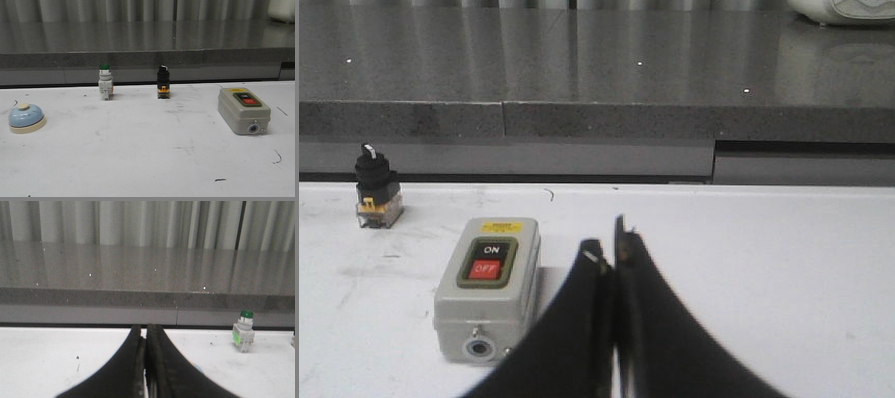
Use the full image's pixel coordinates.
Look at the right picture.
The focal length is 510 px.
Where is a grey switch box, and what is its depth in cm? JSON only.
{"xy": [488, 286], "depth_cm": 32.4}
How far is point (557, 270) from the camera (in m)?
0.424
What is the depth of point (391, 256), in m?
0.438
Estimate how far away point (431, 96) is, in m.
0.539
